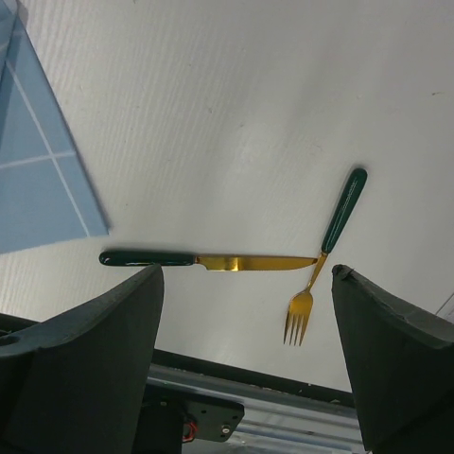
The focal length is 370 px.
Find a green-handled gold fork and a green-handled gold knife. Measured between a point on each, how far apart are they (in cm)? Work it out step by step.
Green-handled gold fork: pixel (301, 305), depth: about 37.3 cm
Green-handled gold knife: pixel (117, 257), depth: about 32.4 cm
Difference in the image plane: about 17.5 cm
Depth difference = 37.3 - 32.4 = 4.9 cm
Total distance = sqrt(difference in the image plane^2 + depth difference^2) = sqrt(17.5^2 + 4.9^2) = 18.2 cm
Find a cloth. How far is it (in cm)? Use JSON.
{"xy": [21, 194], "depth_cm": 29.0}
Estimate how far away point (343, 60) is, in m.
0.263
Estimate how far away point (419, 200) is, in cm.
32.6
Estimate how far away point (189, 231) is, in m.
0.322
